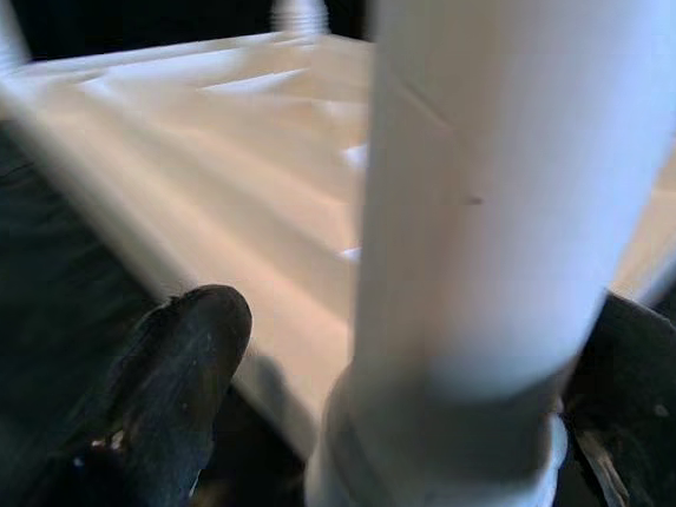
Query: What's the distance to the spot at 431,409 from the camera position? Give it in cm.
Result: 6.7
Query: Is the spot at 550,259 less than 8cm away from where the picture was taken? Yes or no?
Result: Yes.
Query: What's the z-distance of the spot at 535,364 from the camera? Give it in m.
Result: 0.064
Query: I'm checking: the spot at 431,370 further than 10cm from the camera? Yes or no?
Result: No.
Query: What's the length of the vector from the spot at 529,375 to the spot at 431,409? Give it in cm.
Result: 1.4
